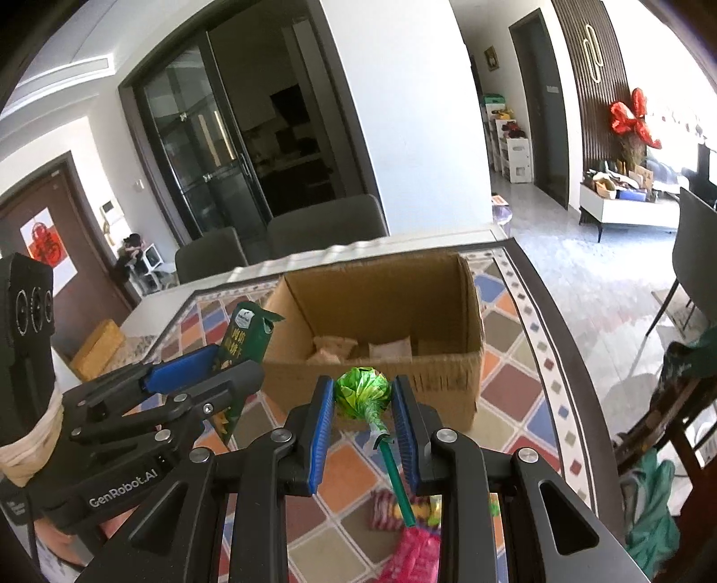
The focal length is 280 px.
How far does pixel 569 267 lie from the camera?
4.847 feet

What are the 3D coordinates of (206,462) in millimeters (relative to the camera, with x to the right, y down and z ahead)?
(-45, 44, 62)

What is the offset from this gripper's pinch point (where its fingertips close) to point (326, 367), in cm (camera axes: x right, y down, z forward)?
(-3.0, 1.2, 9.6)

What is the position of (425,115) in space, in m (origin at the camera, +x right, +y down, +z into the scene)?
(0.299, -0.915, 1.056)

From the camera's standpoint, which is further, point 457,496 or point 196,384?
point 196,384

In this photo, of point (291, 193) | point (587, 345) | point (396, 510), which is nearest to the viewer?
point (396, 510)

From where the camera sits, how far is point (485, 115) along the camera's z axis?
292.6 centimetres

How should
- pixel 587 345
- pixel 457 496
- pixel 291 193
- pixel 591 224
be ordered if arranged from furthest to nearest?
pixel 291 193
pixel 591 224
pixel 587 345
pixel 457 496

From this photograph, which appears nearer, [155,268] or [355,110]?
[355,110]

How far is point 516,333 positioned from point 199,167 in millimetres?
1995

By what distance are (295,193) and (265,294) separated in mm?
3047

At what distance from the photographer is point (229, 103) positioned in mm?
1164

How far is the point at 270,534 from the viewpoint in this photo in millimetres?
42

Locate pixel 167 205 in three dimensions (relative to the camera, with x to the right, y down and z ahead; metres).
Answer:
(-1.437, -0.764, 1.577)

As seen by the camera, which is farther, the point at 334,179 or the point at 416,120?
the point at 334,179

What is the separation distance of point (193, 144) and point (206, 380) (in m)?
1.977

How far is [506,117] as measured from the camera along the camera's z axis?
8.507 ft

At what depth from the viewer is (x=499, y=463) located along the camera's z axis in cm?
6.7

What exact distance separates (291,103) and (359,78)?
2.462 meters

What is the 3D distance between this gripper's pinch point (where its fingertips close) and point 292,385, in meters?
0.153

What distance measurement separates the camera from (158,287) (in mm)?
1803

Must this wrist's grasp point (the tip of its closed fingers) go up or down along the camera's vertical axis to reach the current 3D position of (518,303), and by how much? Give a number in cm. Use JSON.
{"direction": "up", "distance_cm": 4.6}

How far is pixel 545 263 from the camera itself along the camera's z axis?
1.575 m

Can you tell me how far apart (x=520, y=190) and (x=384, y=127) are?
2.377 m

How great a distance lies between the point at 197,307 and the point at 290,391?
62.1 cm

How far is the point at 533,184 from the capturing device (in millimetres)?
2727

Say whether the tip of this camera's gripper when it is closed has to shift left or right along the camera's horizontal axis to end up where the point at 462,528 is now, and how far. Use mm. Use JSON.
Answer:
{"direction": "right", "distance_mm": 21}
